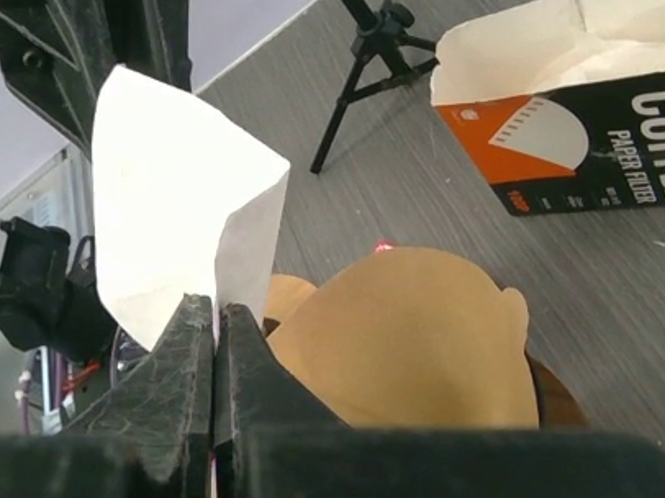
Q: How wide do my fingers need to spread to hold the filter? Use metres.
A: Roughly 0.045 m.
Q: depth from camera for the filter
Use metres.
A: Roughly 0.385 m.
